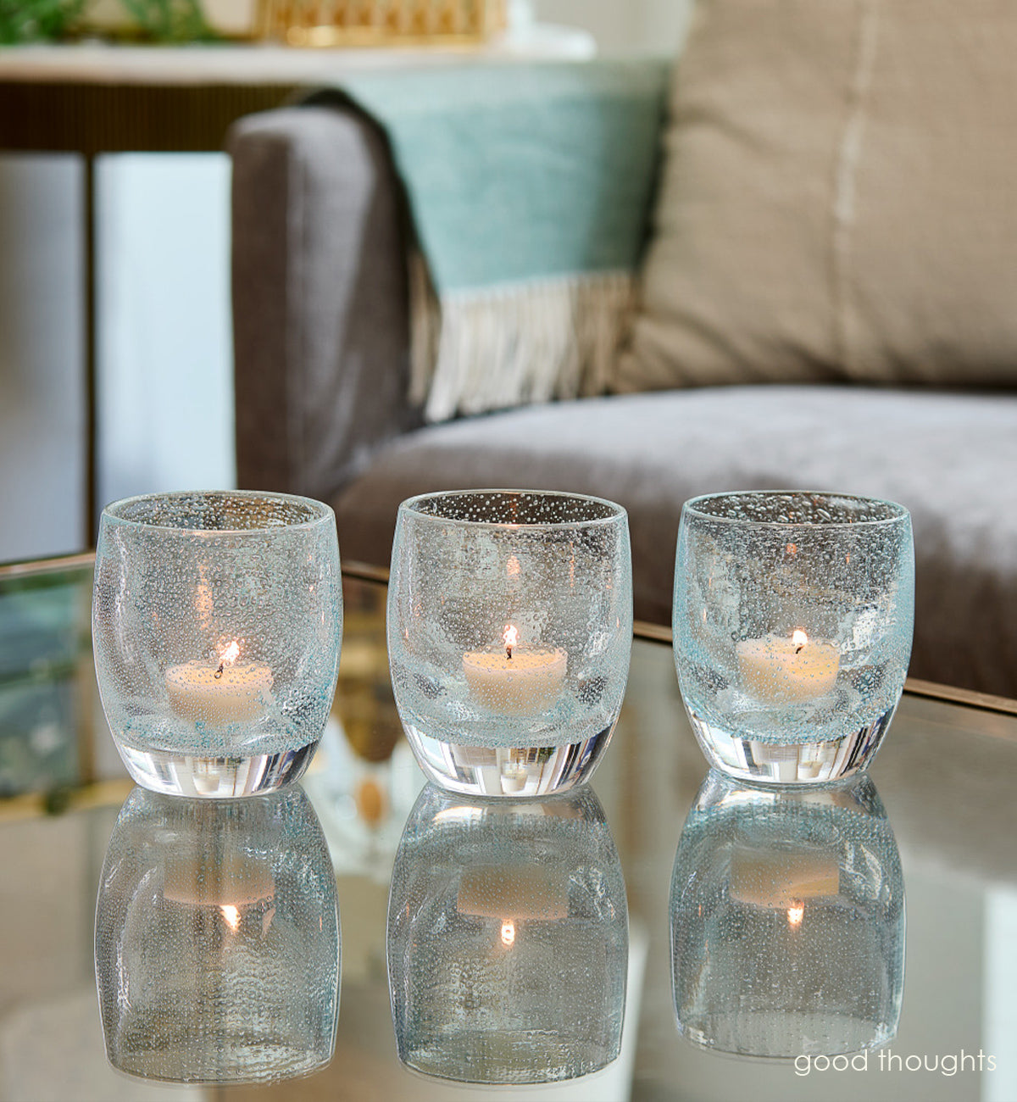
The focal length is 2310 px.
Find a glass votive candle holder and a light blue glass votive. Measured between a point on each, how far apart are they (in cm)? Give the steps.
Glass votive candle holder: pixel (217, 636), depth: about 72.9 cm
Light blue glass votive: pixel (509, 636), depth: about 73.5 cm
Gap across the image: about 9.2 cm
Depth gap = 73.5 - 72.9 = 0.6 cm
Straight-line distance = sqrt(gap across the image^2 + depth gap^2) = sqrt(9.2^2 + 0.6^2) = 9.2 cm
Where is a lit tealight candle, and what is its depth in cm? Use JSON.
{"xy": [220, 689], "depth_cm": 72.9}
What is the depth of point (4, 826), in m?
0.768
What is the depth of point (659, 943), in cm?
68.3
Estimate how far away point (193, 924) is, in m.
0.681
